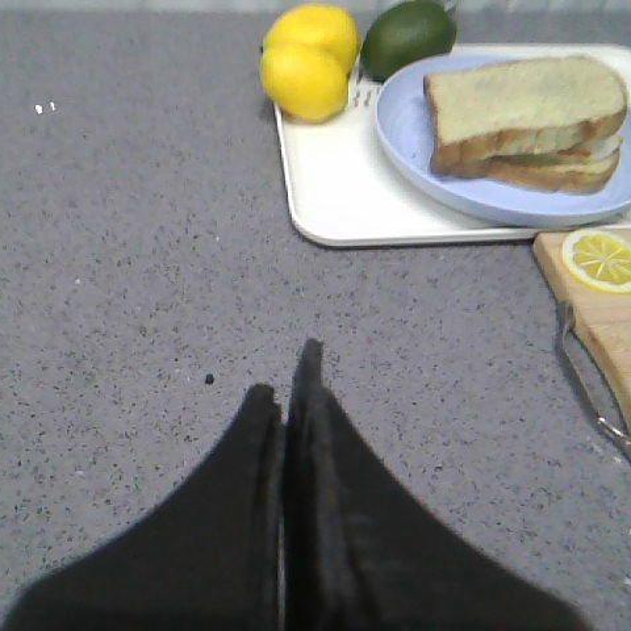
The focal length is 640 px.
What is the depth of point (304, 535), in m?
0.09
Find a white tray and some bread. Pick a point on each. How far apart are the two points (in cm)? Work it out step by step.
White tray: pixel (350, 200), depth ≈ 49.7 cm
Bread: pixel (546, 104), depth ≈ 48.5 cm
Gap in the image plane ≈ 16.1 cm
Depth gap = 49.7 - 48.5 = 1.2 cm
Straight-line distance = sqrt(gap in the image plane^2 + depth gap^2) = sqrt(16.1^2 + 1.2^2) = 16.1 cm
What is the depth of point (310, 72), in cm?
52.9
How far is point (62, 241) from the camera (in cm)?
45.3
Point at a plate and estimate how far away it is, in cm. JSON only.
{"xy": [402, 115], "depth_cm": 56.1}
